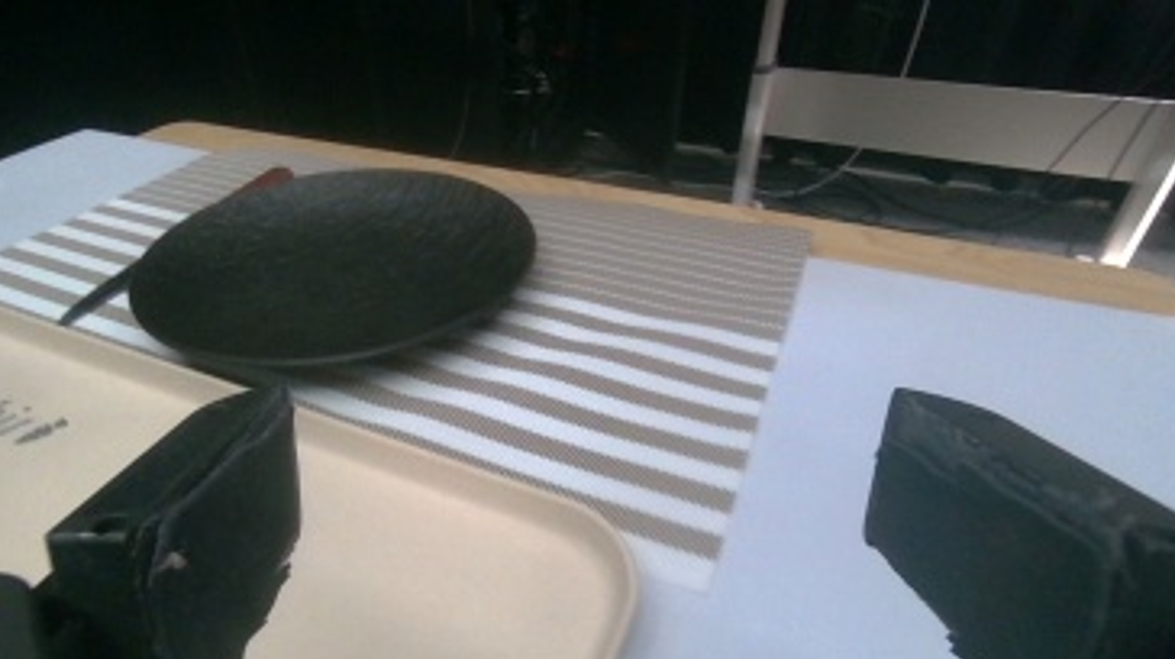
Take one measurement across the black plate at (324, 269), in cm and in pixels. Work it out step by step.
Physical size ≈ 20.4 cm
Opposite edges: (130, 301), (535, 234)
Size in the image = √((535 − 130)² + (301 − 234)²) = 411 px
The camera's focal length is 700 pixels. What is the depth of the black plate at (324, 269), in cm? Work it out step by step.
Depth = focal length × physical size / size in the image = 700 × 20.4 / 411 = 34.7 cm
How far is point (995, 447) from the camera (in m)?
0.072
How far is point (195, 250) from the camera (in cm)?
38.7
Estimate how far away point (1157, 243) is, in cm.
164.9
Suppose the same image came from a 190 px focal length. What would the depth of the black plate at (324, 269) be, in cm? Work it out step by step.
Depth = focal length × physical size / size in the image = 190 × 20.4 / 411 = 9.4 cm
